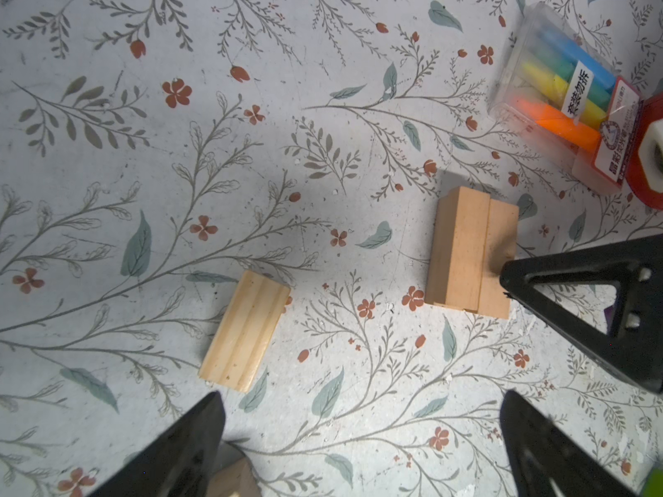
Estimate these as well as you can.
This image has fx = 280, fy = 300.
Which way should the highlighter pack at (569, 106) slide to get closer to the centre of the photo, right or left? Return JSON. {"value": "left"}
Suppose a toss meant for the tan wood block at (249, 322) hit the marker at (578, 133) instead. Did it go wide to the left or right of the target, as seen by the camera? Return JSON. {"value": "right"}
After mirroring the image left-to-right, which would appear higher, the tan wood block at (249, 322) or the highlighter pack at (569, 106)? Return JSON. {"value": "the highlighter pack"}
Cutting the photo along a vertical line between the tan wood block at (249, 322) and the highlighter pack at (569, 106), which half, left or right, would the tan wood block at (249, 322) end up in? Return JSON. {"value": "left"}
Which vertical edge of the frame is not the closest one to the marker at (578, 133), right or left? Return JSON. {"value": "left"}
Trimming the picture strip by strip from its top, does the tan wood block at (249, 322) survive longer than the highlighter pack at (569, 106)? Return JSON. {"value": "yes"}
